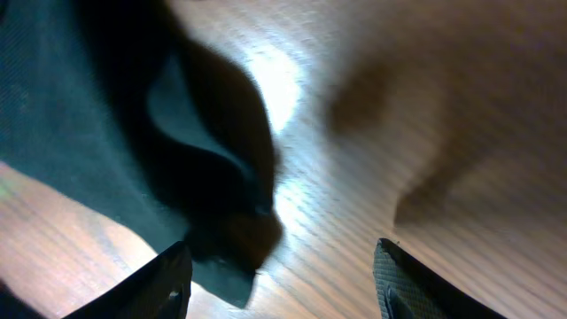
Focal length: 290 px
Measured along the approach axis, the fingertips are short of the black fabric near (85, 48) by 3 centimeters.
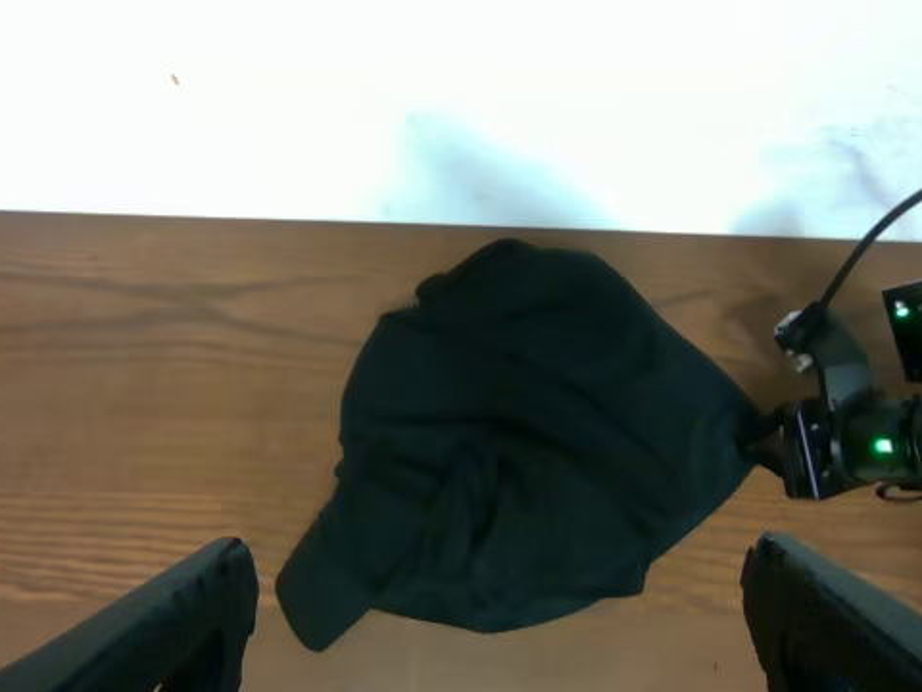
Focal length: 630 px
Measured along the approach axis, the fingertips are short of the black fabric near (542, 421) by 35 centimeters.
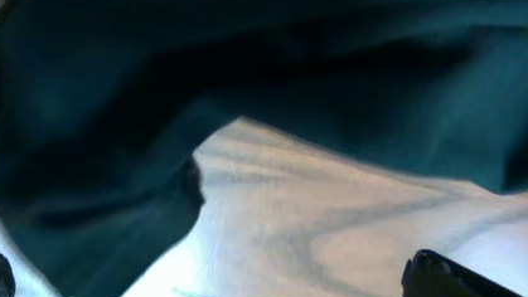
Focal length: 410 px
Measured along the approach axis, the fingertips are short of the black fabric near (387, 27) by 7 centimeters.
